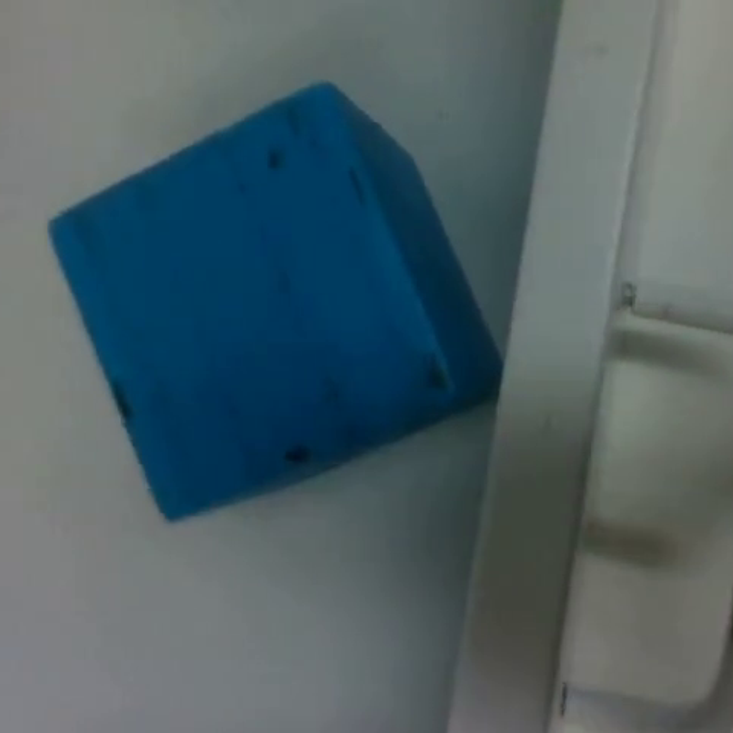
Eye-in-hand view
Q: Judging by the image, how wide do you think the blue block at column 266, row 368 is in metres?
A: Approximately 0.067 meters.
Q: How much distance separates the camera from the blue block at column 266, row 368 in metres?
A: Approximately 0.145 meters.
